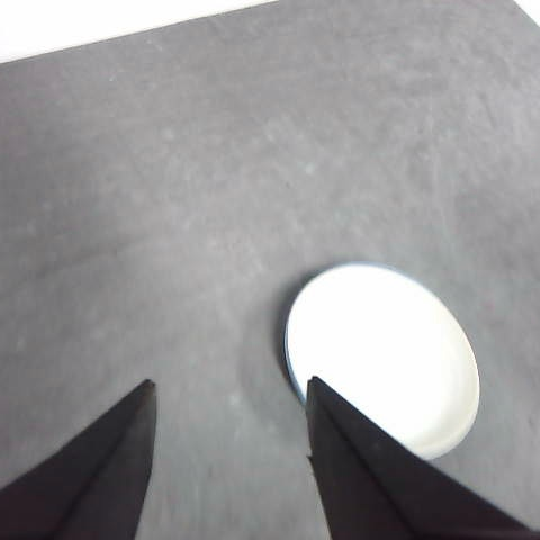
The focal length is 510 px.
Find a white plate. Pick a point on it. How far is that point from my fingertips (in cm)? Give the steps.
Where the fingertips would meet: at (237, 393), depth ≈ 12.3 cm
White plate: at (368, 331), depth ≈ 54.9 cm
Forward = object depth - fingertip depth = 54.9 - 12.3 = 42.6 cm
Right of the fingertips ≈ 14.4 cm
Down from the fingertips ≈ 3.6 cm
Distance = √(forward² + right² + down²) = √(42.6² + 14.4² + 3.6²) = 45.1 cm
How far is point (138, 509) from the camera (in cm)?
10.5
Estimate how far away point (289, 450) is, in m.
0.48
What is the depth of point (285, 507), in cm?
45.9
